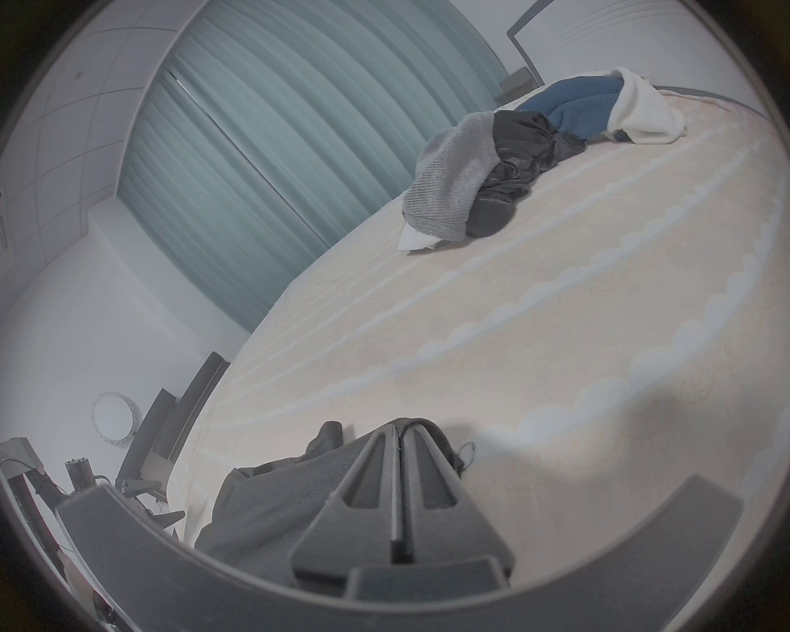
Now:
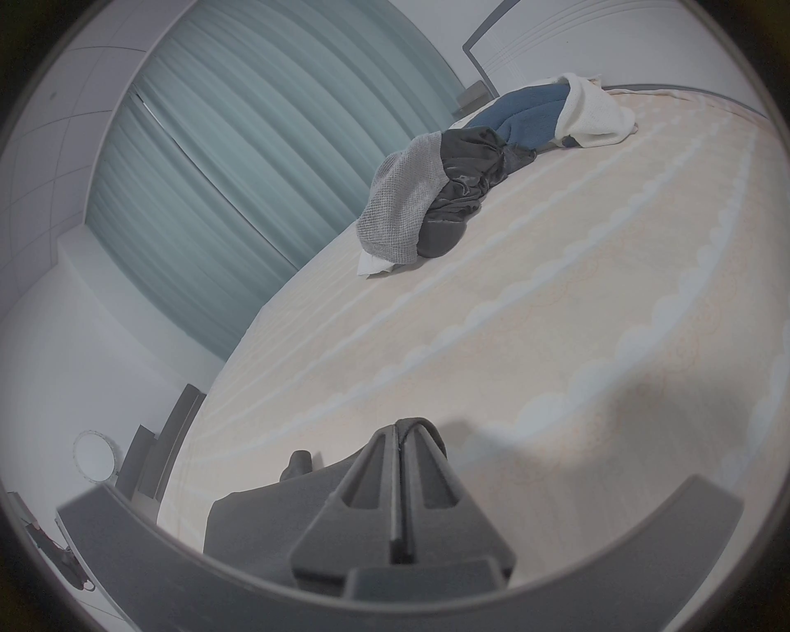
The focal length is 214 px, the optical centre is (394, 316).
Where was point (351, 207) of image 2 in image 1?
[387, 188]
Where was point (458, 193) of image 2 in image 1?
[509, 175]
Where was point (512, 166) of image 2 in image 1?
[563, 154]
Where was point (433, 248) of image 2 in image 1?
[481, 228]
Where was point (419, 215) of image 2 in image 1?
[471, 191]
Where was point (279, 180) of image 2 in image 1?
[316, 158]
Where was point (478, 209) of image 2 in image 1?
[528, 192]
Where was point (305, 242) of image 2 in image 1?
[338, 222]
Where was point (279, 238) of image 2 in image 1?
[313, 215]
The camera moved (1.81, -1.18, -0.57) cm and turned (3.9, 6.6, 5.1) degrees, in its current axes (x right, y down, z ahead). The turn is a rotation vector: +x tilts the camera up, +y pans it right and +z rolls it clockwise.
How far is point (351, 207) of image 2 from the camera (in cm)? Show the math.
Same point in image 1: (387, 188)
Lens distortion: too large to triangulate
Depth: about 131.9 cm
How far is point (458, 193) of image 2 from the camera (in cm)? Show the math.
Same point in image 1: (509, 175)
Lens distortion: too large to triangulate
Depth: about 25.6 cm
